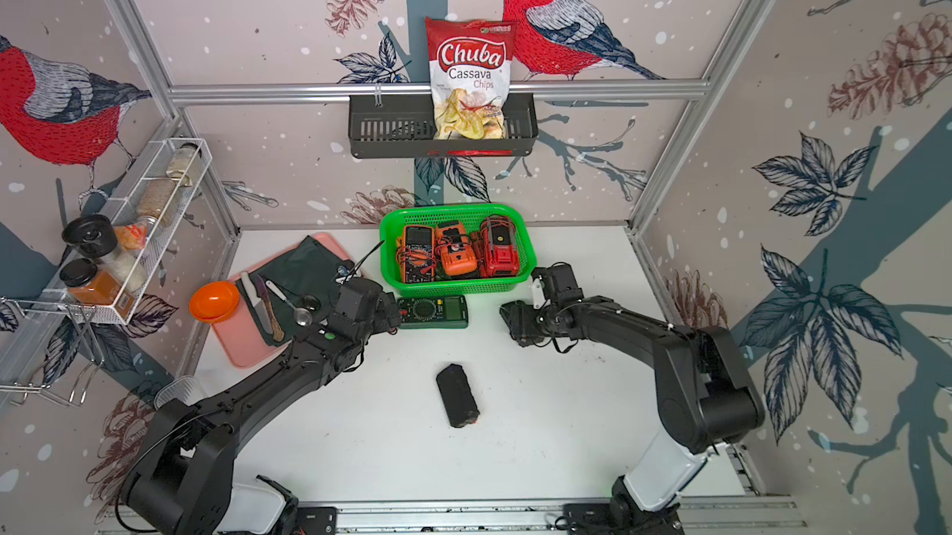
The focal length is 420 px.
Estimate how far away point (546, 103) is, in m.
1.020
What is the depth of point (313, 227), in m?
1.275
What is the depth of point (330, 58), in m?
0.918
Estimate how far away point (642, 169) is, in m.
1.178
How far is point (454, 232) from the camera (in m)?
1.100
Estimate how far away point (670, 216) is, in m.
1.167
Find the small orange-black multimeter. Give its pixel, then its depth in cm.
(416, 245), 106.1 cm
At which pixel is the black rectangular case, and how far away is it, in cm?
(461, 407), 87.0 cm
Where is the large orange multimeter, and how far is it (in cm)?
(457, 255), 104.3 cm
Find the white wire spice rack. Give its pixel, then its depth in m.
(126, 238), 0.695 m
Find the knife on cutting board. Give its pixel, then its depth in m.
(256, 287), 1.090 m
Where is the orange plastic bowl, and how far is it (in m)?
(215, 301), 1.033 m
